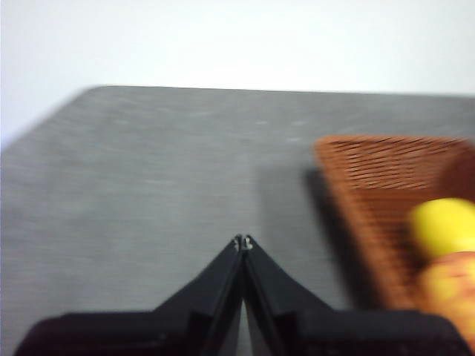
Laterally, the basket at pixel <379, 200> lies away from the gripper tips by 15 cm right.
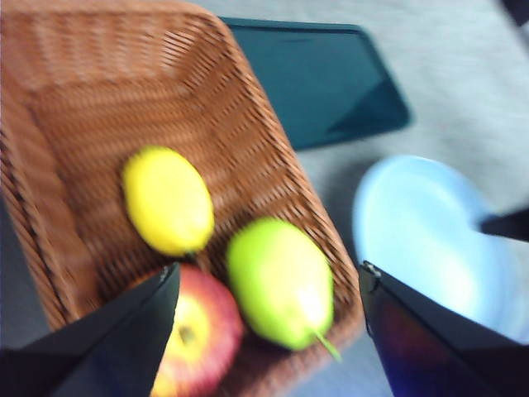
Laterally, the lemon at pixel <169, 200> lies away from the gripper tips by 7 cm left.
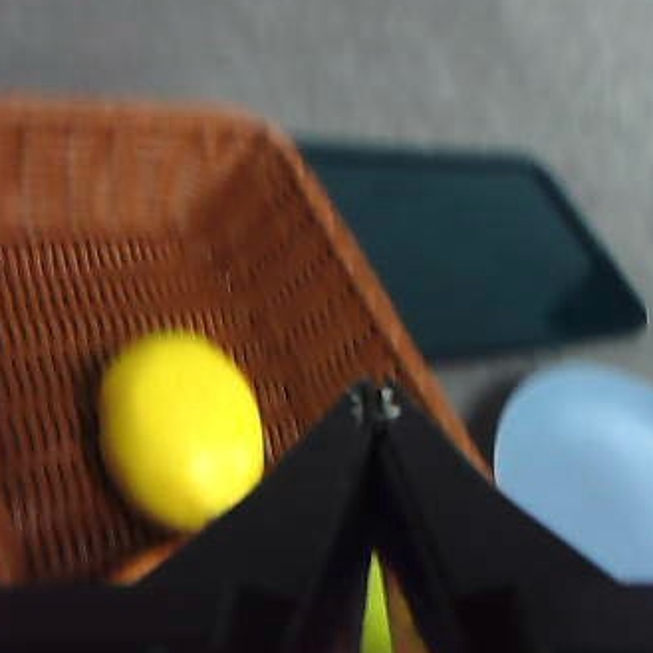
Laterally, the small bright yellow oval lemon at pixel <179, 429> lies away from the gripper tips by 7 cm left.
